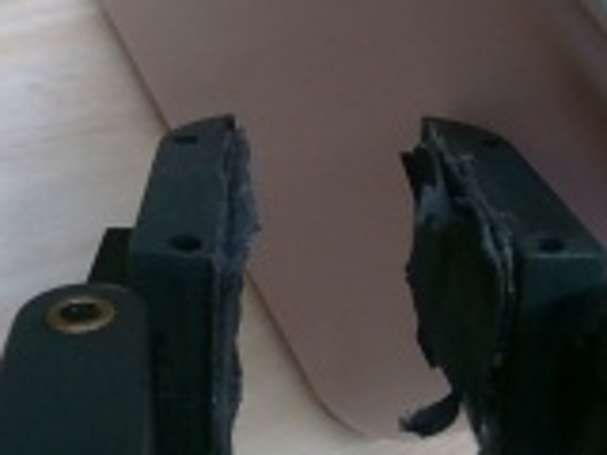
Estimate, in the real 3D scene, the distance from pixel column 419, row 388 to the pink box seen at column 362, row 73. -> ~6.4 cm
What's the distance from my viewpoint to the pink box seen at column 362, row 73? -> 11.6 cm, roughly.
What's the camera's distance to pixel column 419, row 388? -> About 15.3 cm.
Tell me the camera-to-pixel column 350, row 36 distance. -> Close to 11.4 cm.
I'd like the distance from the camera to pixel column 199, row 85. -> About 17.5 cm.
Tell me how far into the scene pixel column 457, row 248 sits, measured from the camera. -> Close to 8.8 cm.
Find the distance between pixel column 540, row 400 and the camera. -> It's about 8.1 cm away.
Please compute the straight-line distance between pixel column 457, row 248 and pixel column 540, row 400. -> The distance is about 1.7 cm.
